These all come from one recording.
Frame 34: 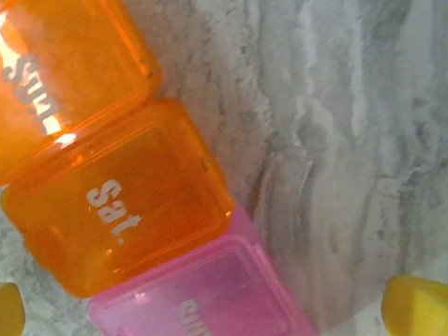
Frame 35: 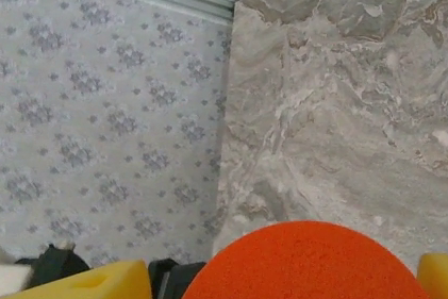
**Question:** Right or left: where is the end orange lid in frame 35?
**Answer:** right

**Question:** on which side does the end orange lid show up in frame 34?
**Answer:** left

